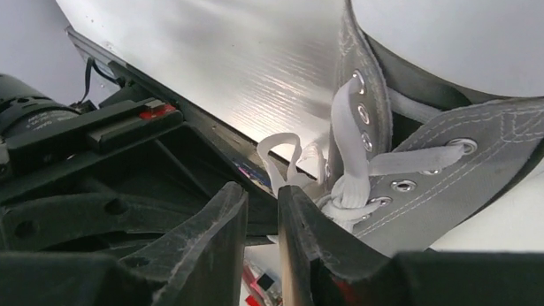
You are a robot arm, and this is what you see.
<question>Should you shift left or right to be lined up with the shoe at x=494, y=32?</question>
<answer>Right</answer>
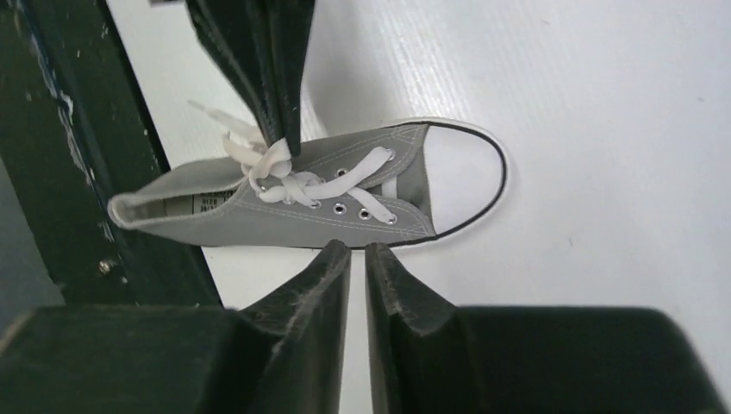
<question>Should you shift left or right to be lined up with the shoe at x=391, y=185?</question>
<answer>Right</answer>
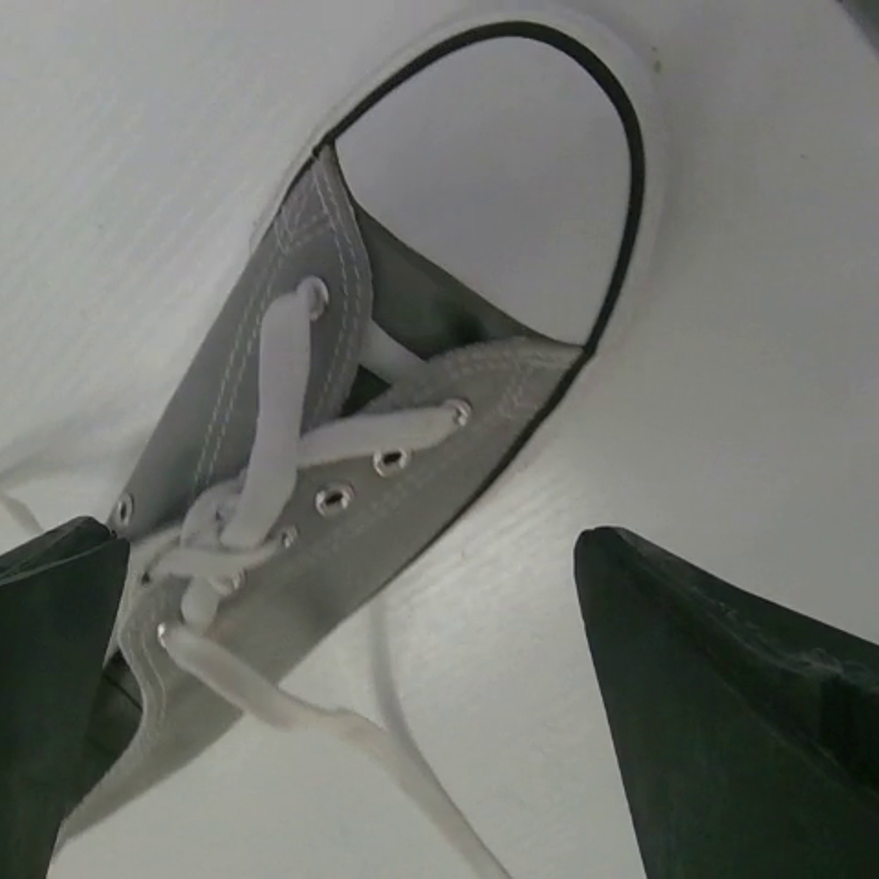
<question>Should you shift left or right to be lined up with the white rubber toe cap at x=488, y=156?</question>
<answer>Right</answer>
